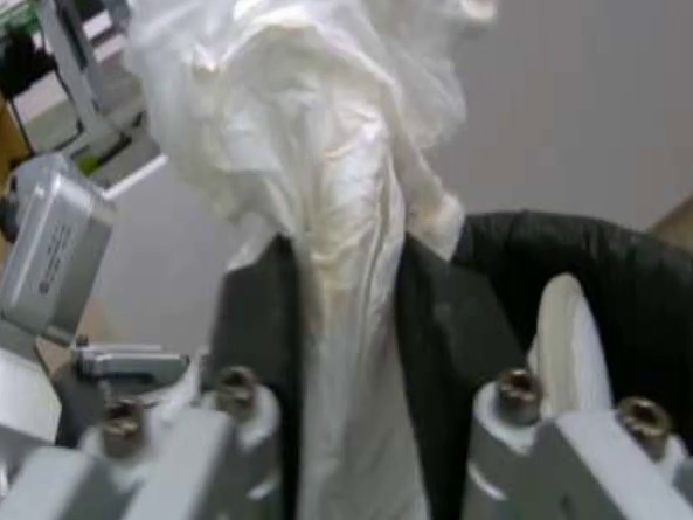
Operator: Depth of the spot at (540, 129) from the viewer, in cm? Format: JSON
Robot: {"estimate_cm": 78.0}
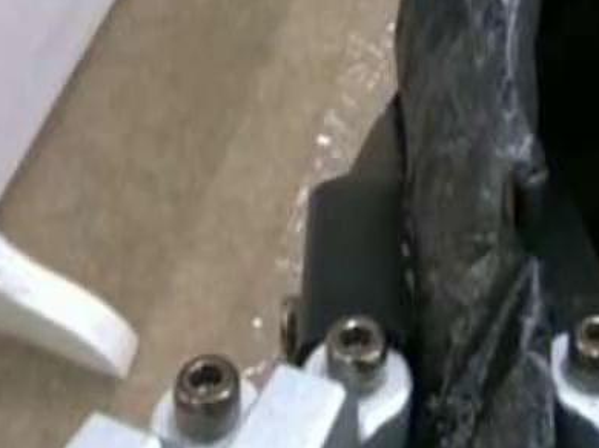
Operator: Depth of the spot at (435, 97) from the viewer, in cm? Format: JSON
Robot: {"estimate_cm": 10.8}
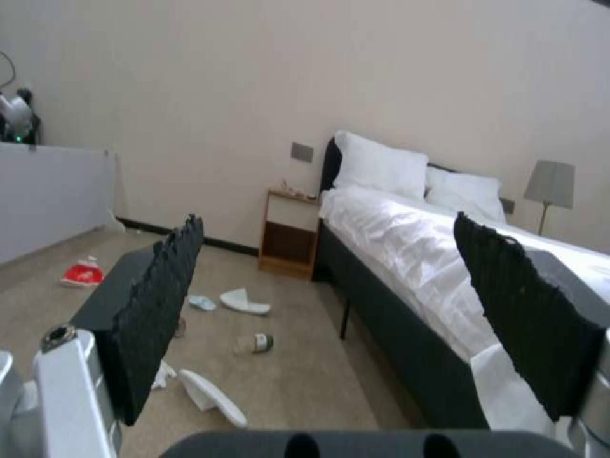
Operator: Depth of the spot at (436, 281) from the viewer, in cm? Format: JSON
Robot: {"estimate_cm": 80.5}
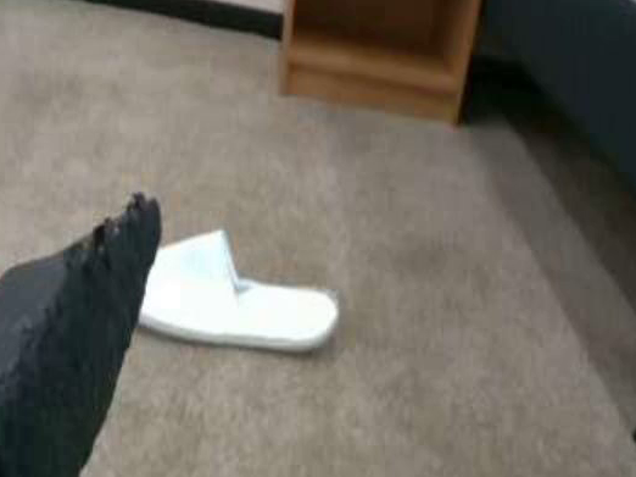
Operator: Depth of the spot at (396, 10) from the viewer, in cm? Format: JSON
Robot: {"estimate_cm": 147.6}
